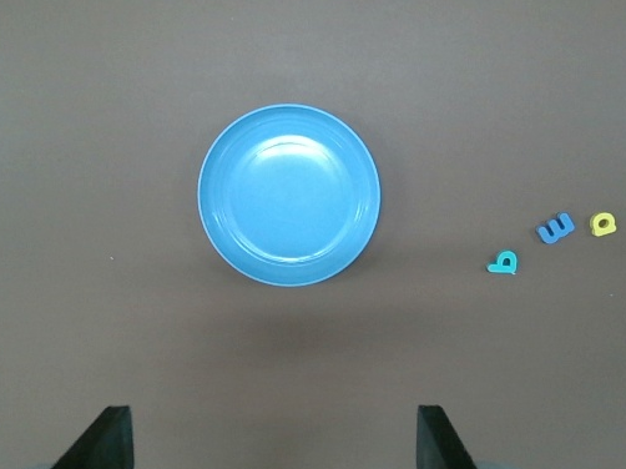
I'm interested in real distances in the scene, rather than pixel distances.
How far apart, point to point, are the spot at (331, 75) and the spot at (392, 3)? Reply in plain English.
A string stretched from the spot at (331, 75) to the spot at (392, 3) would measure 9.8 centimetres.

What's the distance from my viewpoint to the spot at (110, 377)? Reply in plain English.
From where the picture was taken, the spot at (110, 377) is about 58.8 centimetres away.

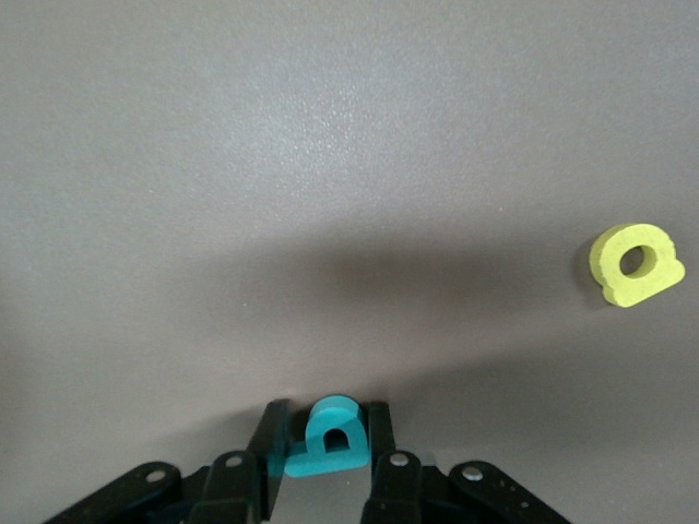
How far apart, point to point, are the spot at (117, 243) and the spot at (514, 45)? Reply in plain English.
A string stretched from the spot at (117, 243) to the spot at (514, 45) would measure 15.2 centimetres.

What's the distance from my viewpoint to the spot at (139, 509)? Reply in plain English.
From where the picture was taken, the spot at (139, 509) is about 9.8 centimetres away.

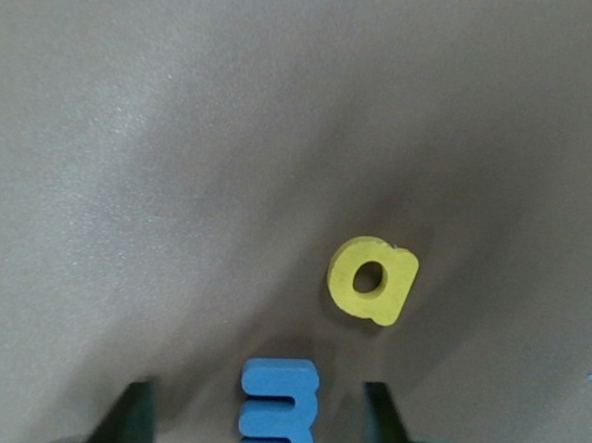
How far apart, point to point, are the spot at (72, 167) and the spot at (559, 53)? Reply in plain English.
A string stretched from the spot at (72, 167) to the spot at (559, 53) would measure 15.5 centimetres.

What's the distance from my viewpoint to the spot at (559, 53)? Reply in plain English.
From where the picture was taken, the spot at (559, 53) is about 15.4 centimetres away.

